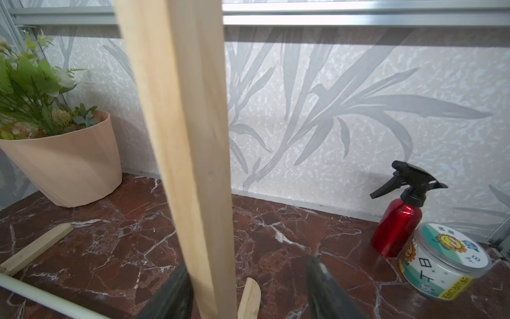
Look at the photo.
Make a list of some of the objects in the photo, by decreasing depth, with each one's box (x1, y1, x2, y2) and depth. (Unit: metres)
- red spray bottle: [370, 161, 448, 257], 0.316 m
- round tin can: [399, 223, 491, 300], 0.274 m
- wooden stick: [237, 277, 261, 319], 0.269 m

